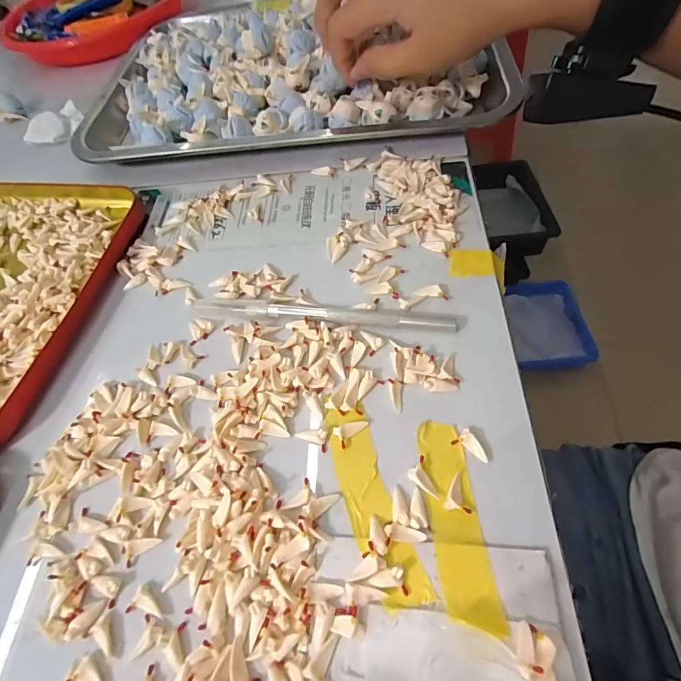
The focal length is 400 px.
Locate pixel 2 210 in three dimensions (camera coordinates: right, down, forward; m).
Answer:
(-0.263, -0.102, 0.314)

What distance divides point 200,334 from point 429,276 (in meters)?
0.14

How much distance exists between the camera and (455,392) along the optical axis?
197 mm

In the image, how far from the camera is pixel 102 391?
220mm

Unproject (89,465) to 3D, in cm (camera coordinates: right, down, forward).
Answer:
(-11.9, 5.9, 19.4)

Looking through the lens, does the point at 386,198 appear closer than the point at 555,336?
Yes

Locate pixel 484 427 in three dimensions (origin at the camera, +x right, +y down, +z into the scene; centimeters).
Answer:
(6.7, 4.0, 18.9)

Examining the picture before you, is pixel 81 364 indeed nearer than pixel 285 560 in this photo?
No

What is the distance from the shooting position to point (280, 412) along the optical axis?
201 millimetres

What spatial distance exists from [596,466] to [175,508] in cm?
34.0

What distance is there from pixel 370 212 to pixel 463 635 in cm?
23.1

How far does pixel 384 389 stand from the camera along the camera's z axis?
0.666 feet

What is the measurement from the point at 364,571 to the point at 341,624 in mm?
19

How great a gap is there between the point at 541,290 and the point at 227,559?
1.07 meters

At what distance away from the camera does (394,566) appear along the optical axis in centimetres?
15.9

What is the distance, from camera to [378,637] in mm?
149

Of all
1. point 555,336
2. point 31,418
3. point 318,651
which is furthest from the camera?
point 555,336

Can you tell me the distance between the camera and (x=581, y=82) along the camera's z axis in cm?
25.1

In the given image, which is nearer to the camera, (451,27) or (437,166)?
(451,27)

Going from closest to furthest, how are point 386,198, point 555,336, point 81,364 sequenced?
1. point 81,364
2. point 386,198
3. point 555,336

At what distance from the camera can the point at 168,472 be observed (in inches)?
7.62

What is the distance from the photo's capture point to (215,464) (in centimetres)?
18.9

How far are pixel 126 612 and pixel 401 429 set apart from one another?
13.6 centimetres
